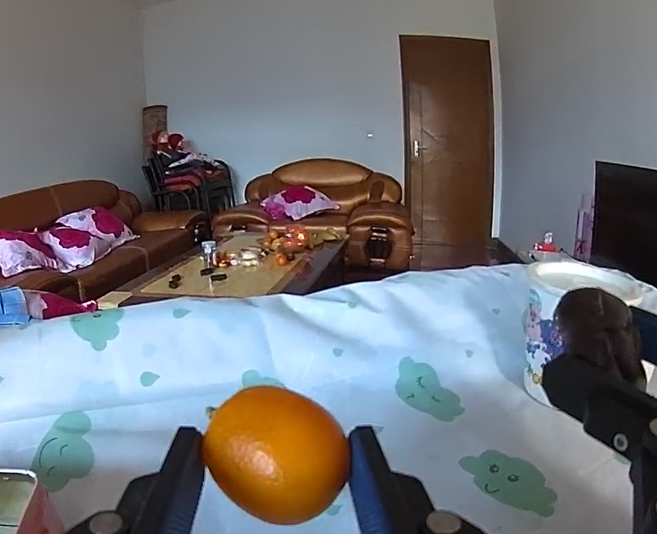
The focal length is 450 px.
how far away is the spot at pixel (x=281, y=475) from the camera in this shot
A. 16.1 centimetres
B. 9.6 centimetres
B.
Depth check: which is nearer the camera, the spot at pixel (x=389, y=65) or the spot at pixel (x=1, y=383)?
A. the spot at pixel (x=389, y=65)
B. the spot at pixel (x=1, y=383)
B.
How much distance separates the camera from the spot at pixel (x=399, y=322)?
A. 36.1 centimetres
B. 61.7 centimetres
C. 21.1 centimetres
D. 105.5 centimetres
A.
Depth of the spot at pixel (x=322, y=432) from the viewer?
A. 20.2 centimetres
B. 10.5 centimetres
B.
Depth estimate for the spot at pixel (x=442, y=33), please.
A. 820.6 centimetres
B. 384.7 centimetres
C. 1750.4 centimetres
B.
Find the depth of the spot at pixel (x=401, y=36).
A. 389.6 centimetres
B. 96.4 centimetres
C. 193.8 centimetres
A.
